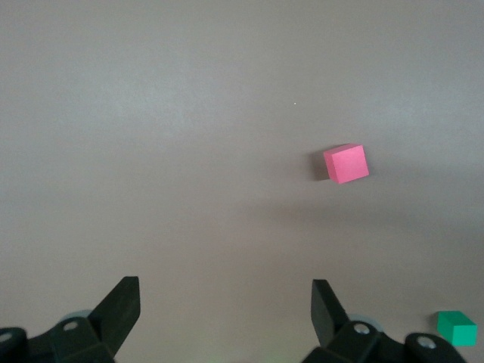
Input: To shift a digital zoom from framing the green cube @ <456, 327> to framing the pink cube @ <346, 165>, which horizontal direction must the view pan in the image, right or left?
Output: left
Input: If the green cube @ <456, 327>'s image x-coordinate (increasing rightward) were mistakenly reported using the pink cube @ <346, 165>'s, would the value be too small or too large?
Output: too small
